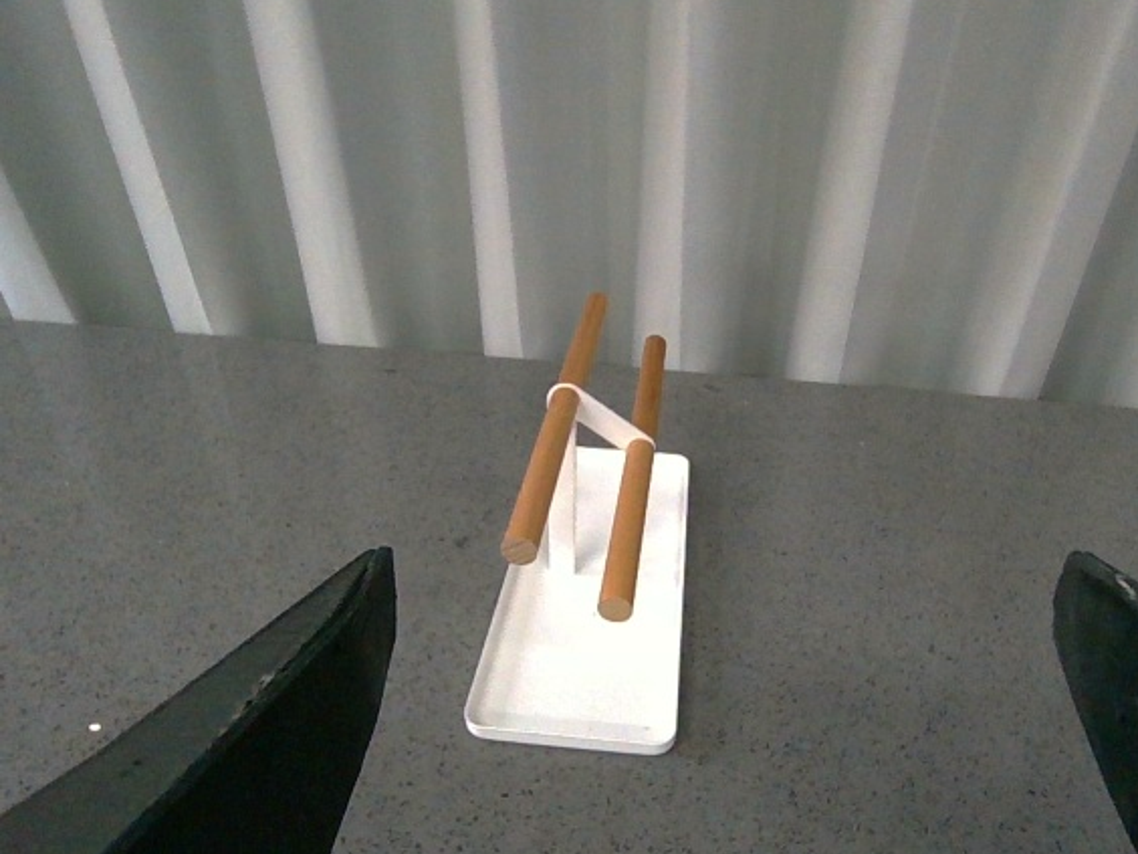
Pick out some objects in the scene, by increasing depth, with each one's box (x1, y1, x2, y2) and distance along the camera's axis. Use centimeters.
1. brown wooden rod: [500, 293, 607, 563], 32.8 cm
2. brown wooden rod: [597, 335, 666, 622], 34.3 cm
3. white stand: [464, 390, 688, 755], 42.9 cm

